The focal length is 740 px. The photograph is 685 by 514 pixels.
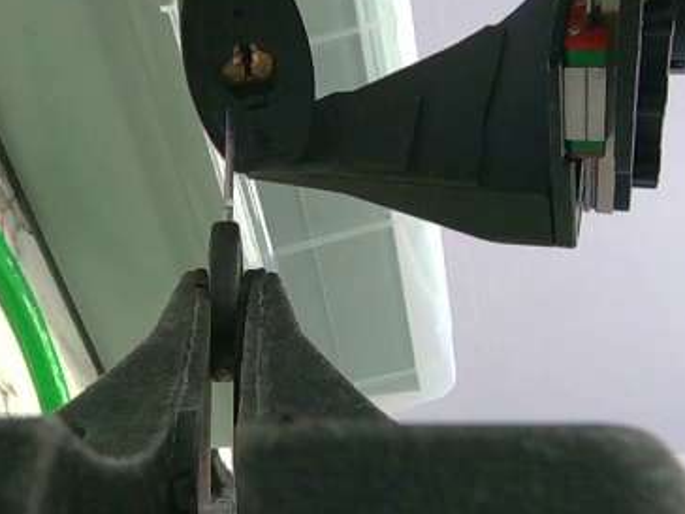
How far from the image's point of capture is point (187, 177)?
1.159 ft

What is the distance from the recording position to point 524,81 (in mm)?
194

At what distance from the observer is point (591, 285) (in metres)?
0.817

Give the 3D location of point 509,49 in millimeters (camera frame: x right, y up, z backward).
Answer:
(45, 57, -202)

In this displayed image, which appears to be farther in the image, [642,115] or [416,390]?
[416,390]

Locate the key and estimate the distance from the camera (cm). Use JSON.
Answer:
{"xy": [226, 247], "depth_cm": 13.4}

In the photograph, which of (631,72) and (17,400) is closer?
(631,72)

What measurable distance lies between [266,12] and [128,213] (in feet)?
0.770

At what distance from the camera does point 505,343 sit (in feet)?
2.768

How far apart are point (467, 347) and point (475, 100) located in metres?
0.670

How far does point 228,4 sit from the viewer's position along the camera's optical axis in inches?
6.14

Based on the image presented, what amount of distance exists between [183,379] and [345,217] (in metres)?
0.308

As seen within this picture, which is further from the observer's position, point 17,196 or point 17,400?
point 17,196

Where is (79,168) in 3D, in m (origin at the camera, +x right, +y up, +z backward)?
(-0.131, 0.044, -0.356)

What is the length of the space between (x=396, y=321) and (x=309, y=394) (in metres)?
0.359

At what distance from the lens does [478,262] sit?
78.5 centimetres

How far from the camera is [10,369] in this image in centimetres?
32.7

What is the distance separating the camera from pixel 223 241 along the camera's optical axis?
135 mm
